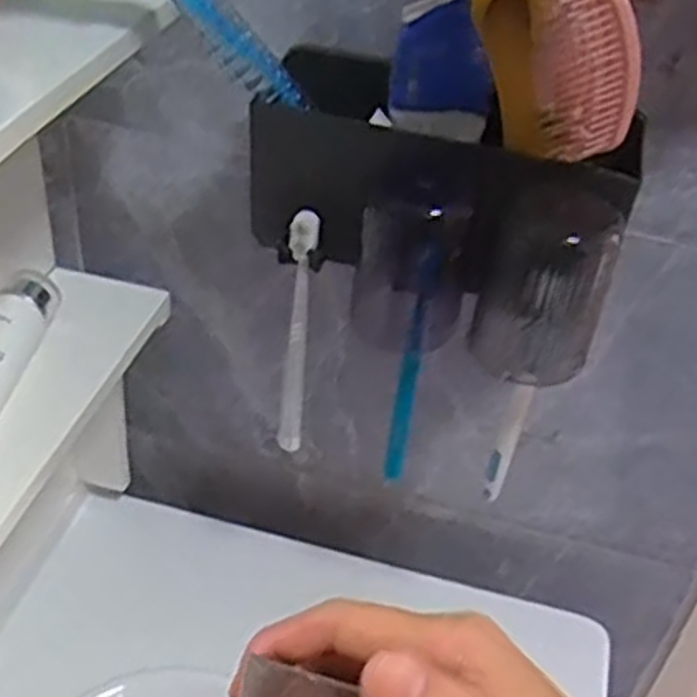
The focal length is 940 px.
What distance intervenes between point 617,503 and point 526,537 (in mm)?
91

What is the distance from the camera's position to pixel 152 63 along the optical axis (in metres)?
0.628

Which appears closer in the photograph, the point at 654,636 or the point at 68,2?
the point at 68,2

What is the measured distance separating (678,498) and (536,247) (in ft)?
1.047

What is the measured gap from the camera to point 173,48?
0.614 m

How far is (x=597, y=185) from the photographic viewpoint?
51.5 centimetres

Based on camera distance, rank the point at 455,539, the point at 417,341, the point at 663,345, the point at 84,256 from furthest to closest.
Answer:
the point at 455,539
the point at 84,256
the point at 663,345
the point at 417,341

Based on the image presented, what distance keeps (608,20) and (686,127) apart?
0.523ft

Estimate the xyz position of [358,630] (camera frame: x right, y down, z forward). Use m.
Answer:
(0.003, 0.086, 0.281)

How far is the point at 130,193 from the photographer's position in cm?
70.0

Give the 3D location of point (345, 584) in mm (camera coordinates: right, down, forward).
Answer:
(-3, 198, 778)

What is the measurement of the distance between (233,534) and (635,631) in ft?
1.214

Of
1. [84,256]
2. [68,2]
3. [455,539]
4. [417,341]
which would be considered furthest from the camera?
[455,539]

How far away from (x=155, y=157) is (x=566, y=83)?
12.49 inches

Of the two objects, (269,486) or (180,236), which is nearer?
(180,236)

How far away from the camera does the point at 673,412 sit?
691 mm

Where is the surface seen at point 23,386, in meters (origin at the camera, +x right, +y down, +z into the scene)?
(-0.206, 0.024, 0.593)

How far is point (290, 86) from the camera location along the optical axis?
0.542 m

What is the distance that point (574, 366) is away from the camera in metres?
0.541

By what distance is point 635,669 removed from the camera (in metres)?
0.859

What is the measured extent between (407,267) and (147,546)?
386 mm

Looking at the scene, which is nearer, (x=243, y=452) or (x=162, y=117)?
(x=162, y=117)

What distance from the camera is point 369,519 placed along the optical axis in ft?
2.748
